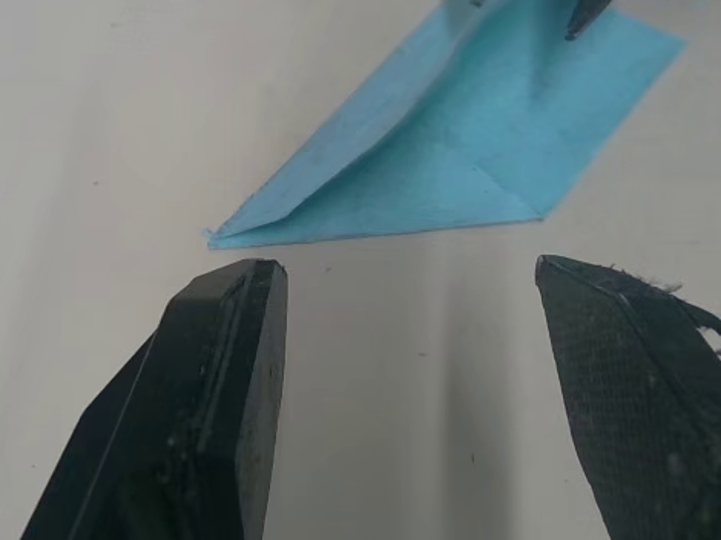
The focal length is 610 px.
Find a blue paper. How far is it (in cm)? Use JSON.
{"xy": [480, 121], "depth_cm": 18.2}
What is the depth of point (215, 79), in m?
0.202
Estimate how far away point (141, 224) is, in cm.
18.2
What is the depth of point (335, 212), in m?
0.175
